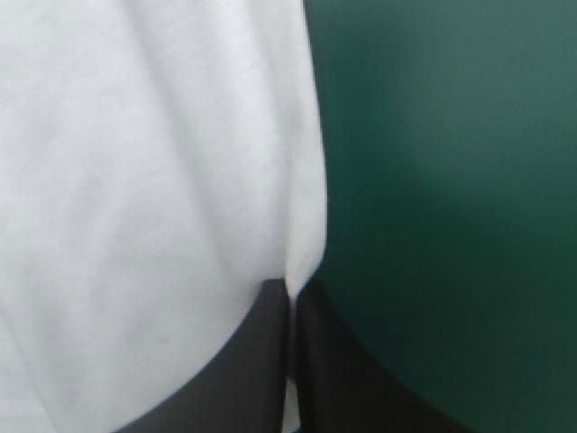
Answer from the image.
Prompt: So how far away from us is the point at [312, 378] in this picture? Round it.
Response: ~8 centimeters.

Prompt: So how far away from us is the point at [188, 267] in this picture? Round it.
Response: ~12 centimeters.

Prompt: So how far away from us is the point at [50, 400] in this picture? Round it.
Response: ~13 centimeters.

Prompt: So how far away from us is the point at [446, 234] in this picture? Round it.
Response: ~11 centimeters.

Prompt: So how far away from us is the point at [564, 144] in this picture? Round it.
Response: ~9 centimeters.

Prompt: So how far away from us is the point at [500, 222] in this picture? Round it.
Response: ~10 centimeters.

